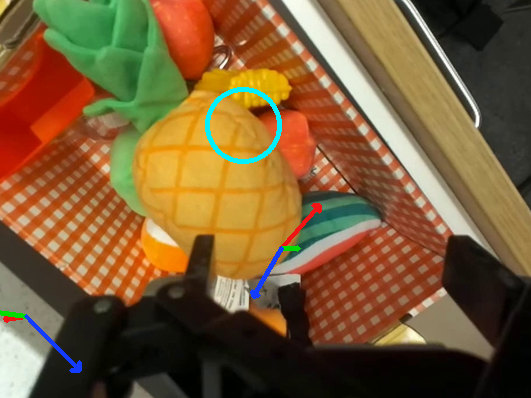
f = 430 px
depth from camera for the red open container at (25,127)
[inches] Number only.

9.5

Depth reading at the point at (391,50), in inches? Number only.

7.2

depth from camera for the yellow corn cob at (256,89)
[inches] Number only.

9.2

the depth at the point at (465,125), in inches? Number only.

7.7

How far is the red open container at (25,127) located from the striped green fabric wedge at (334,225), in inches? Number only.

7.9

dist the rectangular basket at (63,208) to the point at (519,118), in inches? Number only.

44.2

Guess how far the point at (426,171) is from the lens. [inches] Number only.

9.2

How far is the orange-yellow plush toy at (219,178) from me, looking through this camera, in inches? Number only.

7.4

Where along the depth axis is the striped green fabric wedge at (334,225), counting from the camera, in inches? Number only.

11.2

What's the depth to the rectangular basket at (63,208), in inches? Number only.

10.1

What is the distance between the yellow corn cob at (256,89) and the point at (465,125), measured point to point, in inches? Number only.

4.1

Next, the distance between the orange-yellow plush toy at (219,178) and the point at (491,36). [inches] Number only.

38.3

